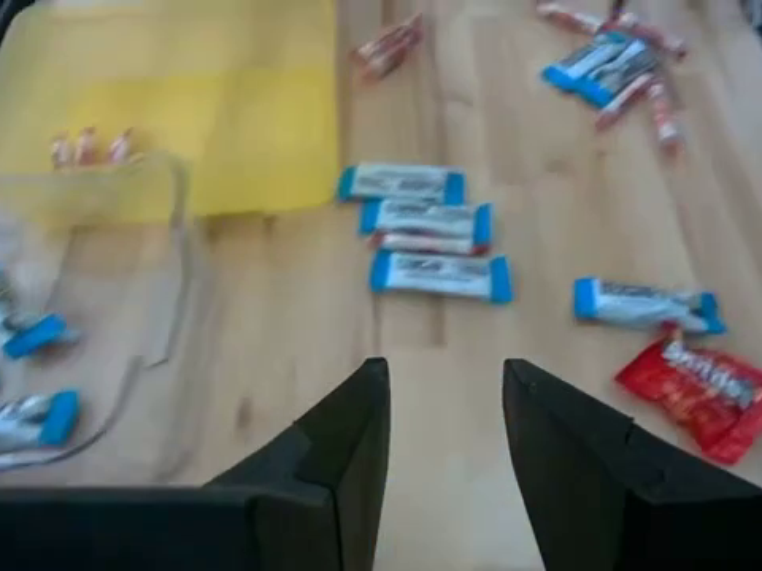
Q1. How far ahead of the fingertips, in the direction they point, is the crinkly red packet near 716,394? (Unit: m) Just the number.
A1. 0.17

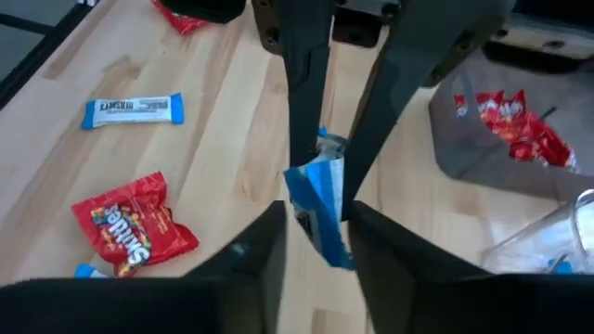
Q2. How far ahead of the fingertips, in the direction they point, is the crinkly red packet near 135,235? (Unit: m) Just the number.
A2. 0.10

